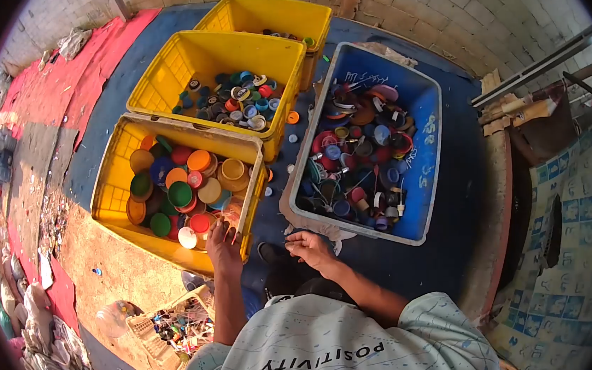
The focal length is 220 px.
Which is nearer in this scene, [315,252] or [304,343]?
[304,343]

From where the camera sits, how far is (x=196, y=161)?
769mm

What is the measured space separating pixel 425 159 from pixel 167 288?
1.734 metres

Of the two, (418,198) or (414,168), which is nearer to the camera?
(418,198)

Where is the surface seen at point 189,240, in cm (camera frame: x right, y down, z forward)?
(-40.9, 20.9, 74.2)

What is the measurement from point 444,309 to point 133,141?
1.105 meters

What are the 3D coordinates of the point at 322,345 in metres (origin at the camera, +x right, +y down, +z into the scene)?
(0.035, 0.224, 0.240)

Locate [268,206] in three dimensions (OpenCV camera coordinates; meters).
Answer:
(-0.180, 0.137, 1.388)

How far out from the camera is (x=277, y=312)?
0.360 m

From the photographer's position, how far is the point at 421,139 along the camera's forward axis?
723mm

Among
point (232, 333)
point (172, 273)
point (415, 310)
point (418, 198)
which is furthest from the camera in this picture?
point (172, 273)

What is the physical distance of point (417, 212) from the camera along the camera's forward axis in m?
0.618

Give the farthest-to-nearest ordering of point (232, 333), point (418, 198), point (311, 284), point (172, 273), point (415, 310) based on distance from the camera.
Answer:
point (172, 273)
point (418, 198)
point (311, 284)
point (232, 333)
point (415, 310)

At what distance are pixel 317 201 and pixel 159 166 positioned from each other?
646 millimetres

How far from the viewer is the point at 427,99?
0.702 meters

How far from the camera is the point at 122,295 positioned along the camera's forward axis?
1254mm

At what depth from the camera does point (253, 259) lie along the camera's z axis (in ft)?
4.245

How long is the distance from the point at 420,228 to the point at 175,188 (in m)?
0.852

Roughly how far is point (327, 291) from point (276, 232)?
89.5cm

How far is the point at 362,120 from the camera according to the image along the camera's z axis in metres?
0.830

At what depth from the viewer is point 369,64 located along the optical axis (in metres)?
0.724

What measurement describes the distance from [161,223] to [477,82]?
11.353 ft

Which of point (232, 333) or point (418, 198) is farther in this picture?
point (418, 198)
